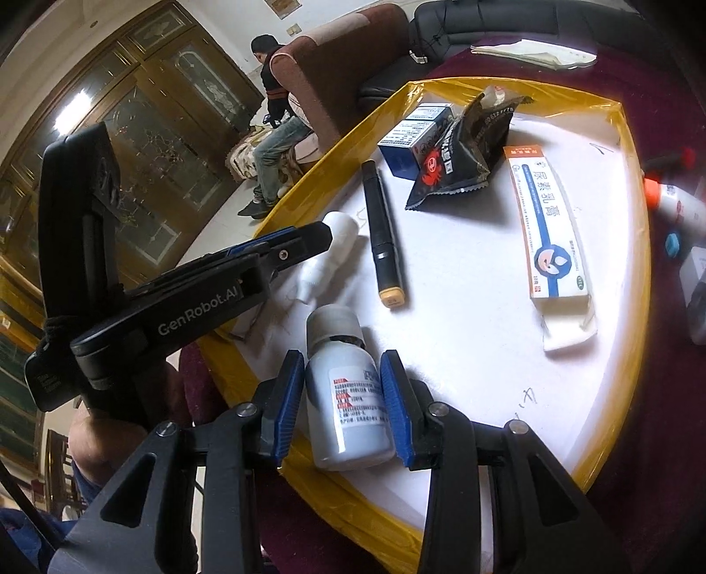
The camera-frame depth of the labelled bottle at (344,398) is 9.7 cm.
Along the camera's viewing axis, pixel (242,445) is 6.3 cm out.
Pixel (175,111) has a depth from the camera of 184.5 cm.
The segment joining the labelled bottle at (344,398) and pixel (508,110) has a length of 21.8 cm.
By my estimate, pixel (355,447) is 8.5 cm from the camera.
